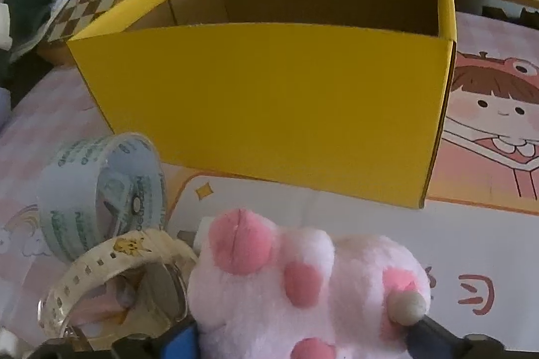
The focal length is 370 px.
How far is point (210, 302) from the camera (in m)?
0.12
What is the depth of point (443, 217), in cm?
22.5
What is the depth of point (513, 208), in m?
0.23
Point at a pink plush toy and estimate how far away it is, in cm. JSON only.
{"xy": [298, 296], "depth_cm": 11.9}
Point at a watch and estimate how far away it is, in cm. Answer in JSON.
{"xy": [119, 267], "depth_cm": 14.5}
